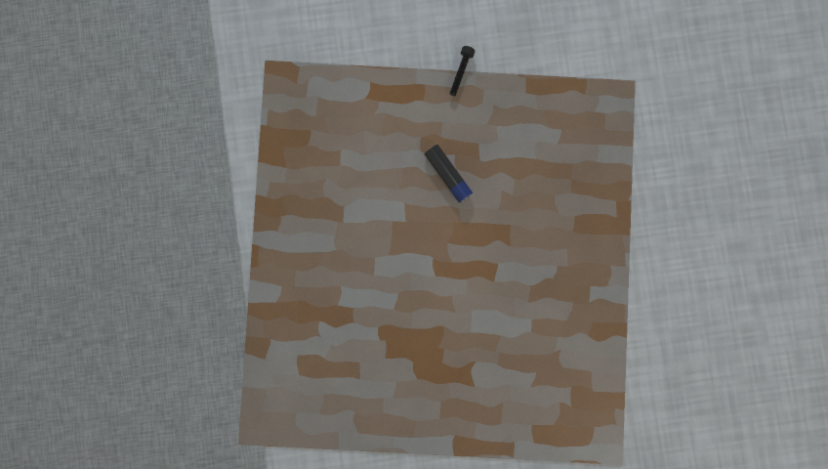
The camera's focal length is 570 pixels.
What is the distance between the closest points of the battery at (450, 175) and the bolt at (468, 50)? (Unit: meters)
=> 0.044m
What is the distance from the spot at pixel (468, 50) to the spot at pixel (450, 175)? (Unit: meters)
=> 0.106m
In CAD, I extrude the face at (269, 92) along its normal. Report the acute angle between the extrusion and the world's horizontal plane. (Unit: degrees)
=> 90 deg
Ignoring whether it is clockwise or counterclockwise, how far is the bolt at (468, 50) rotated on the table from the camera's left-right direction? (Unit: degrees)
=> 70 deg
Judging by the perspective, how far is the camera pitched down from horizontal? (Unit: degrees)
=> 87 deg
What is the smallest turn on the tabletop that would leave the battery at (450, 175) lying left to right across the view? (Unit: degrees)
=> 55 deg
